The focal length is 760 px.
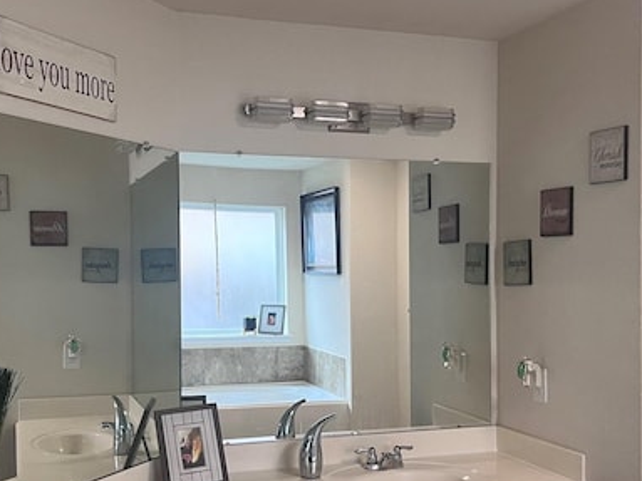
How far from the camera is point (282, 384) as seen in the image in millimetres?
2791

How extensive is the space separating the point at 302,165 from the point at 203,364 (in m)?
0.82

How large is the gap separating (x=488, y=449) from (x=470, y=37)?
161cm

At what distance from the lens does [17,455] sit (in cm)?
195

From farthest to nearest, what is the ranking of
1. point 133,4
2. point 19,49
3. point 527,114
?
point 527,114 > point 133,4 > point 19,49

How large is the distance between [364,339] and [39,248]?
1.30m

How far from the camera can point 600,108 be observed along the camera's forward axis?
2527 mm

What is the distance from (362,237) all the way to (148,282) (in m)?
0.86

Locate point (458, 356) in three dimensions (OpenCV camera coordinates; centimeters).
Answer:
(54, 46, 302)

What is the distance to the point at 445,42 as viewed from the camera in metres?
3.01

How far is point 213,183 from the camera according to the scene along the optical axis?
2710 mm

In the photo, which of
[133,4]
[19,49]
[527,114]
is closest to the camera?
[19,49]

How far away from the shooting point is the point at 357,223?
292cm

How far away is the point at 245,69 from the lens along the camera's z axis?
9.01 ft

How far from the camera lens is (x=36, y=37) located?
2.06 metres

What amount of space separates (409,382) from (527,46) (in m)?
1.34

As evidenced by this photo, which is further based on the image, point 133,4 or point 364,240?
point 364,240

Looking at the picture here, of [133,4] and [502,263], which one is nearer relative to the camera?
[133,4]

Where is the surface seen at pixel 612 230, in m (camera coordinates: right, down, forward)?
(0.92, -0.03, 2.45)

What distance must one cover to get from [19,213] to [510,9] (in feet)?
5.76

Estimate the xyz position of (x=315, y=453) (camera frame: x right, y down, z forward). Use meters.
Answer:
(-0.02, 0.75, 2.63)

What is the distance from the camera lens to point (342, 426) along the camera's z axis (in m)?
2.86

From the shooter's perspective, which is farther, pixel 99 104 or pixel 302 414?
pixel 302 414
